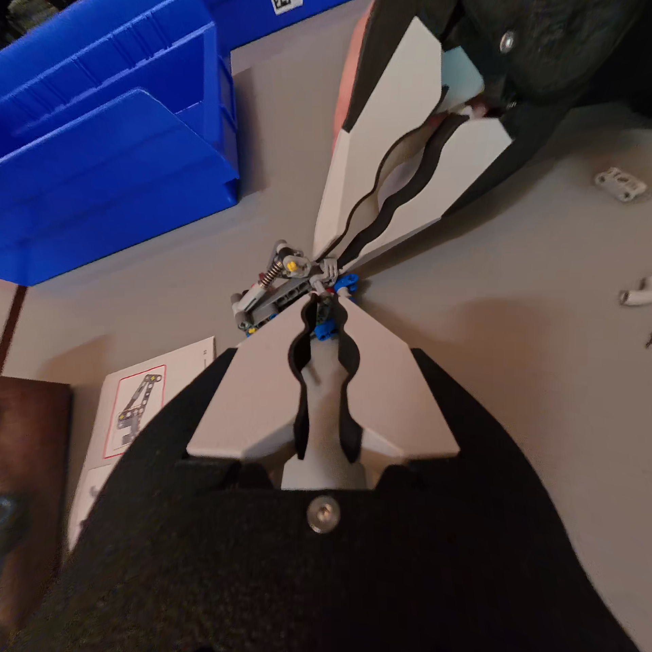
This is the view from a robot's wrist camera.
> Ranking the yellow pin at pixel <291, 265> and the blue bin at pixel <106, 159> by distance from the camera, which comes out farther? Answer in a sentence.
Of the yellow pin at pixel <291, 265> and the blue bin at pixel <106, 159>, the one farther from the camera is the blue bin.
> How far do you reckon the point at <223, 454> is from the small grey-and-blue brick assembly at pixel <282, 292>? Answer in a sentence.
The estimated distance from the small grey-and-blue brick assembly at pixel <282, 292> to the point at <223, 454> is 10.4 centimetres.
> Which one is deeper in the image, the small grey-and-blue brick assembly at pixel <282, 292> or the point at <78, 405>? Answer in a sentence.
Of the point at <78, 405> and the small grey-and-blue brick assembly at pixel <282, 292>, the one with the larger depth is the point at <78, 405>.
> Range to the point at <38, 644>? Answer in a sentence.
The distance from the camera to the point at <38, 644> is 3.9 centimetres.
> Which is at less depth: the point at <223, 454> or the coiled metal spring at pixel <270, 275>? Answer in a sentence.
Between the point at <223, 454> and the coiled metal spring at pixel <270, 275>, the lens is nearest to the point at <223, 454>.
> Looking at this photo, what's the depth of the table at pixel <494, 388>? Answer in a sentence.
In this image, the depth of the table at pixel <494, 388> is roughly 14.6 centimetres.
> Estimate how far from the lens the point at <113, 314> is. Tell me briefly.
The point at <113, 314> sits 25.2 centimetres from the camera.
